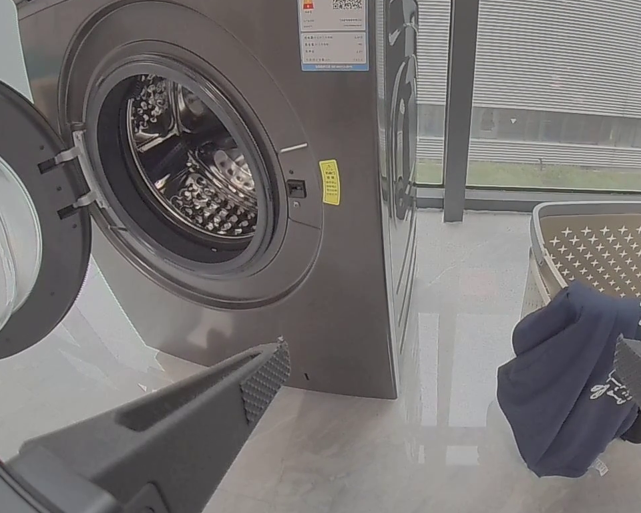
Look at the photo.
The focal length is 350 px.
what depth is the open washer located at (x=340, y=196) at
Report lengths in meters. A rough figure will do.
0.38
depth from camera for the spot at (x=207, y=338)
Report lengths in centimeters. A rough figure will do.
70
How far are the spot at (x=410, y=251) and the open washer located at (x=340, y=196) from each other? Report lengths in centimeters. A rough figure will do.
33
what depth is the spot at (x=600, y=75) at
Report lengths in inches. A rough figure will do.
29
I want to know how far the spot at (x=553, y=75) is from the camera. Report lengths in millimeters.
788
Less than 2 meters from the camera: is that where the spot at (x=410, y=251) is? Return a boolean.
true
